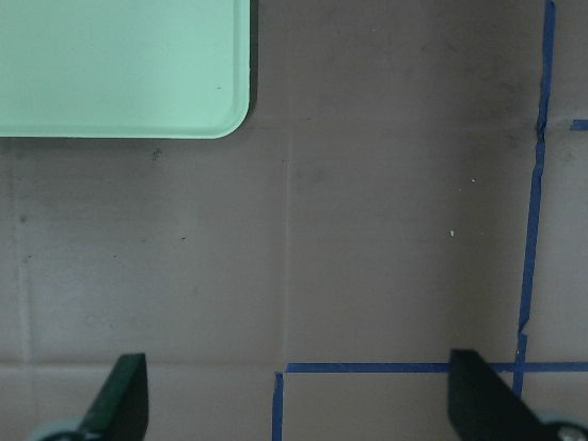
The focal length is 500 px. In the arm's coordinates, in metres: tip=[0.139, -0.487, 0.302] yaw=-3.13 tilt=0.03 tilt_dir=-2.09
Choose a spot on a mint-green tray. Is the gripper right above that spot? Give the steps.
Mint-green tray: at (56, 32)
Where the gripper would land: (268, 224)
Gap right in the image ~ -0.182 m
Gap up in the image ~ 0.176 m
Image right, in the arm's axes = (cos(yaw), sin(yaw)) = (cos(-3.13), sin(-3.13)) = (-1.000, -0.012)
Image up, in the arm's axes = (-sin(yaw), cos(yaw)) = (0.012, -1.000)
Move = gap right * image right + gap up * image up = -0.182 * (-1.000, -0.012) + 0.176 * (0.012, -1.000) = (0.184, -0.174) m
Target = tip + move = (0.139, -0.487) + (0.184, -0.174) = (0.323, -0.661) m
Distance to move = sqrt(0.184**2 + (-0.174)**2) = 0.253 m
Lined up (within 0.02 m)? 0.253 >= 0.02, so no
